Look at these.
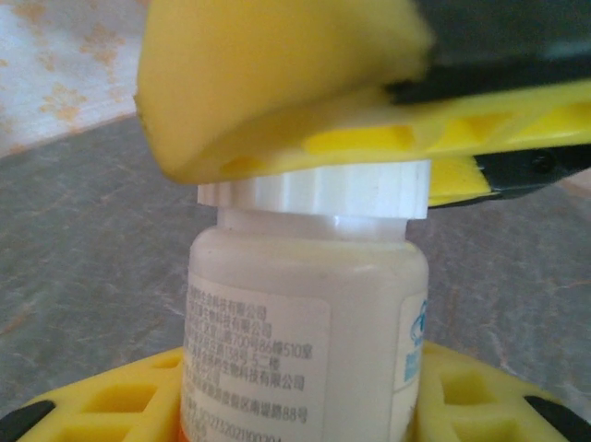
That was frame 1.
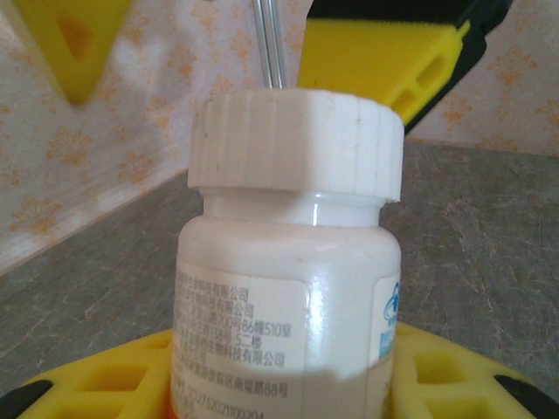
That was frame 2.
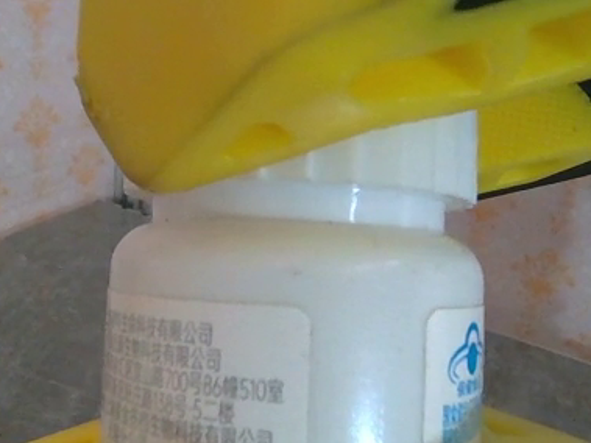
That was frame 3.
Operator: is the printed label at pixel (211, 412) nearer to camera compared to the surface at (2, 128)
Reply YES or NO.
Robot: YES.
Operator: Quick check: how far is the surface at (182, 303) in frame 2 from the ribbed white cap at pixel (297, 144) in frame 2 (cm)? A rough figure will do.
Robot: Approximately 3 cm.
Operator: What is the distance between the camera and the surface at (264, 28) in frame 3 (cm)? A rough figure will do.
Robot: Approximately 4 cm.
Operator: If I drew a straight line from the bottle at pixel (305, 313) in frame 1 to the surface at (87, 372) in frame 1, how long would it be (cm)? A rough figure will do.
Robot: Approximately 28 cm.
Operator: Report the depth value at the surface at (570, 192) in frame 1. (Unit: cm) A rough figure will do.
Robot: Approximately 50 cm.
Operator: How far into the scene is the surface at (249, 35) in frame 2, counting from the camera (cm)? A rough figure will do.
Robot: Approximately 65 cm.
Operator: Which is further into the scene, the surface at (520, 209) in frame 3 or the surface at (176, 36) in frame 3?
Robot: The surface at (520, 209) in frame 3.
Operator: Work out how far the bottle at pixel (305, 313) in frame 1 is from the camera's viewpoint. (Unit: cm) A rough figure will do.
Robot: Approximately 5 cm.
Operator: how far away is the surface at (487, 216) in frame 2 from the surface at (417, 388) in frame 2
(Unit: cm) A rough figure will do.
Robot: Approximately 36 cm.
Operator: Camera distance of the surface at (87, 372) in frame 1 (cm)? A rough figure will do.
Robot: Approximately 27 cm.
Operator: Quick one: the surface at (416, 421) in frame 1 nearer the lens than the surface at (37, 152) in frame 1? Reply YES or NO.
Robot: YES.
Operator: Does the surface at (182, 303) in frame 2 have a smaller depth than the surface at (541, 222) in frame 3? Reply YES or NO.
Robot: YES.
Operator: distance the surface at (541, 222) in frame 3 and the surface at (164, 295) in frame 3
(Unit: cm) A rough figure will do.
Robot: Approximately 59 cm.
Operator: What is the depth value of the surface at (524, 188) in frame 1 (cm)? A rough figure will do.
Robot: Approximately 9 cm.
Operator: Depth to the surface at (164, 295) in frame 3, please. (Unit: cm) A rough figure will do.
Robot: Approximately 6 cm.
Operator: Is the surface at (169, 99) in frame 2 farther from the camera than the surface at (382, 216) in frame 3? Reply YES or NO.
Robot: YES.
